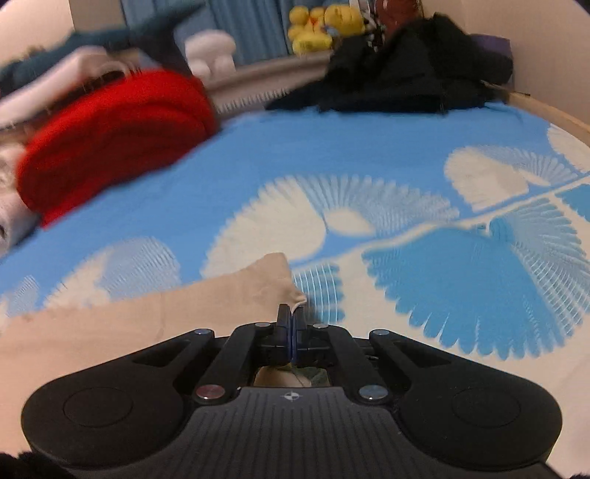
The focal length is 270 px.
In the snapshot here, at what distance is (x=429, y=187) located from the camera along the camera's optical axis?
0.950 feet

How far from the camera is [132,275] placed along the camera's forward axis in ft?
0.918

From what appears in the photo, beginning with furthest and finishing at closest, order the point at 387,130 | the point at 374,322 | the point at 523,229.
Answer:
the point at 387,130 > the point at 523,229 > the point at 374,322

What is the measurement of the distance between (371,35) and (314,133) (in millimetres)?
874

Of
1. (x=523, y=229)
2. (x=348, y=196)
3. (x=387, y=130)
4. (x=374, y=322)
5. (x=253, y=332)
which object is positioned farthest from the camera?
(x=387, y=130)

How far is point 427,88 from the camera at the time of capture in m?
0.488

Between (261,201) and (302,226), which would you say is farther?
(261,201)

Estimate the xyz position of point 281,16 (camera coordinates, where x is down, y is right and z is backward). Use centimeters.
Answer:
(-139.2, -7.5, -120.8)

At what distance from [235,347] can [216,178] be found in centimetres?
38.9

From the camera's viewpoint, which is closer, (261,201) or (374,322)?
(374,322)

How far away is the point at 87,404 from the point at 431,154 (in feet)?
1.428

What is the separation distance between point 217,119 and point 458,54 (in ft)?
2.061

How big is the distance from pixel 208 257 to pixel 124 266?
128 mm

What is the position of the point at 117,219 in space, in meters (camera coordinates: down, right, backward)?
(-0.053, -0.310, -0.412)

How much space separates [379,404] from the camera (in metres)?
0.054

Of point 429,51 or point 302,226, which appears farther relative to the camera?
point 429,51

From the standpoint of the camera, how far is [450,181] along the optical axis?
0.959 ft

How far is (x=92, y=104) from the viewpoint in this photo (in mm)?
421

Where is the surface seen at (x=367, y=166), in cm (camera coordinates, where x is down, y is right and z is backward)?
(-11.4, 10.0, -35.7)

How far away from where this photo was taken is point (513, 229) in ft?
0.689

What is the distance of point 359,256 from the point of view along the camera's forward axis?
231 millimetres

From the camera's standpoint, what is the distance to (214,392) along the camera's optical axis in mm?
56

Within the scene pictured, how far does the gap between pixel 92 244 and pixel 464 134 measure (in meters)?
0.674
